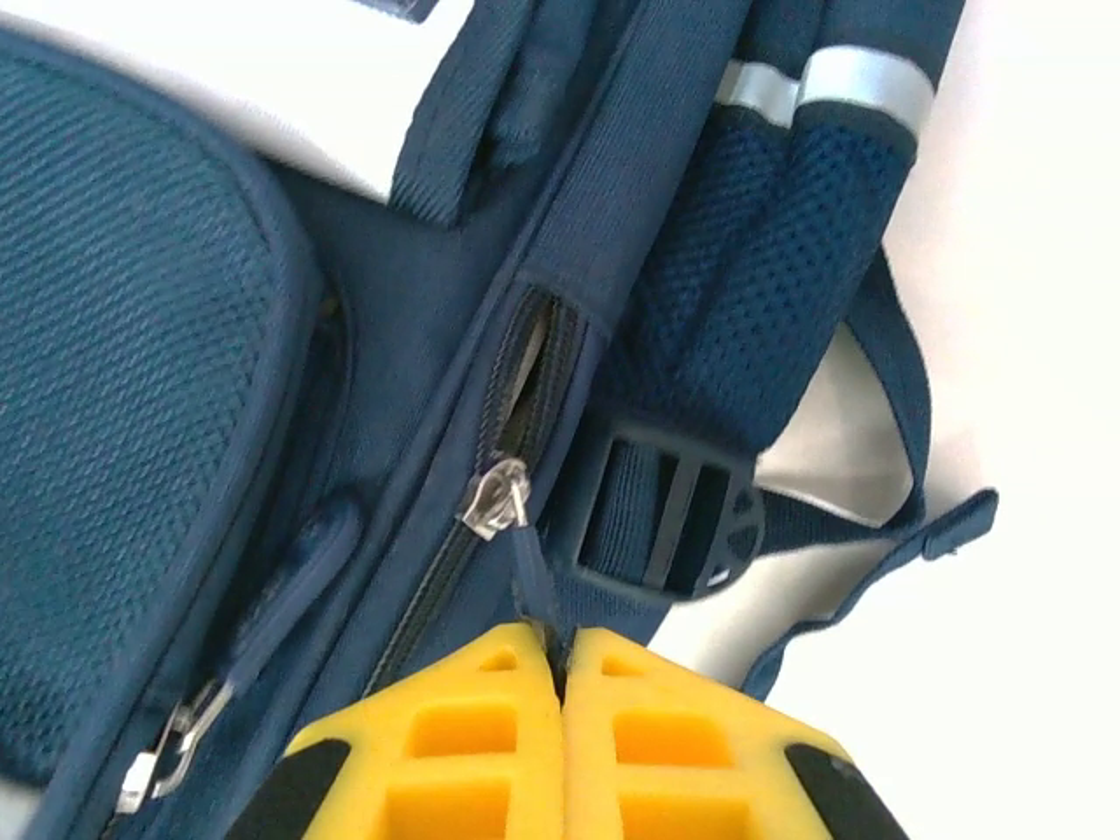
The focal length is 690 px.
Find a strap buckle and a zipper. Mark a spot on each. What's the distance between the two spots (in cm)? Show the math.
Strap buckle: pixel (709, 520), depth ≈ 12.6 cm
Zipper: pixel (531, 375), depth ≈ 11.8 cm
Gap across the image ≈ 4.2 cm
Depth gap = 12.6 - 11.8 = 0.8 cm
Distance = sqrt(gap across the image^2 + depth gap^2) = sqrt(4.2^2 + 0.8^2) = 4.3 cm
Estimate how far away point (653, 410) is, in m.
0.131
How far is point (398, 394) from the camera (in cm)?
11.7
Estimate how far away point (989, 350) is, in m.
0.168
